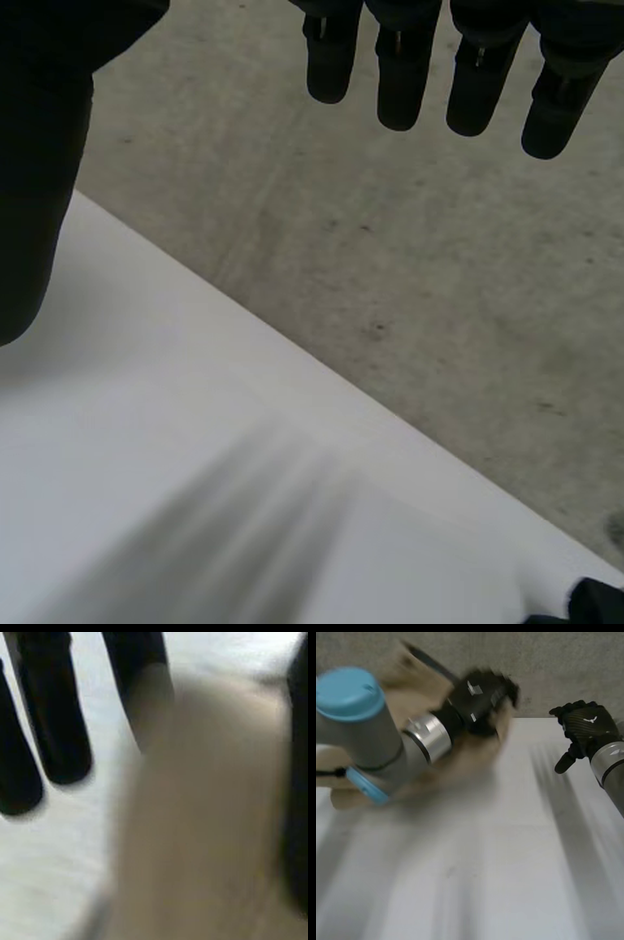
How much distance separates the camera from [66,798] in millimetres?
818

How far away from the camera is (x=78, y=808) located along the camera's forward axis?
2.701 ft

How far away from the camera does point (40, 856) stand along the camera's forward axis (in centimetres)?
73.2

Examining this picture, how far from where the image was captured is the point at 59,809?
0.80 m
